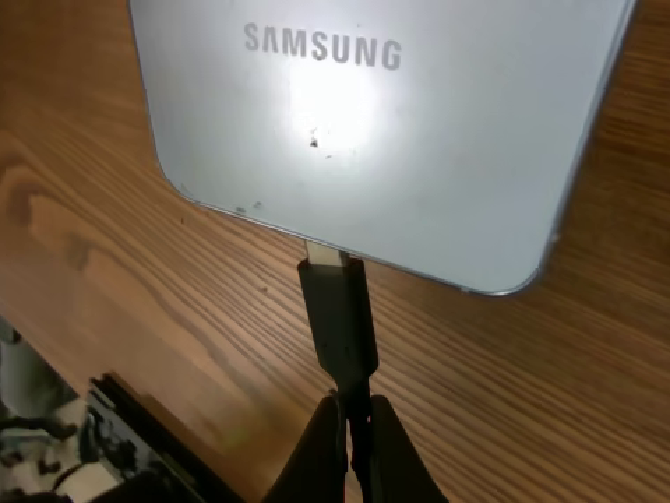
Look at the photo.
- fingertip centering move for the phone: right: 0.00 meters, up: 0.06 meters
